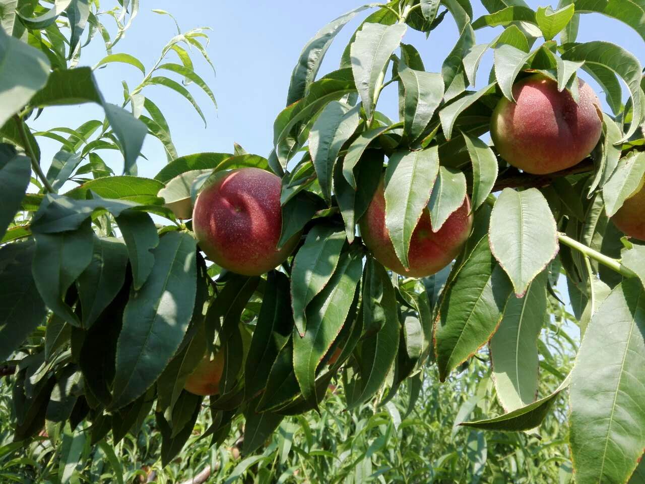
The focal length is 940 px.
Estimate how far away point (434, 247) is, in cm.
62.0
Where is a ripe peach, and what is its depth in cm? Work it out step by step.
Location: (545, 126)
Opposite edges: (490, 132), (600, 118)
Size in the image = √((600 − 490)² + (132 − 118)²) = 111 px
Physical size ≈ 7.2 cm
Depth = focal length × physical size / size in the image = 940 × 7.2 / 111 = 61.0 cm
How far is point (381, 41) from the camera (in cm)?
62.5
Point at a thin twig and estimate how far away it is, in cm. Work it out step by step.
Location: (32, 155)
Opposite edges: (15, 116), (51, 192)
Size in the image = √((51 − 15)² + (192 − 116)²) = 84 px
Physical size ≈ 5.2 cm
Depth = focal length × physical size / size in the image = 940 × 5.2 / 84 = 58.2 cm
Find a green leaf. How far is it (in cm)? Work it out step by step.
Location: (155, 317)
Opposite edges: (118, 408), (188, 234)
Size in the image = √((188 − 118)² + (408 − 234)²) = 188 px
Physical size ≈ 11.2 cm
Depth = focal length × physical size / size in the image = 940 × 11.2 / 188 = 56.0 cm
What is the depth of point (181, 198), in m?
0.665
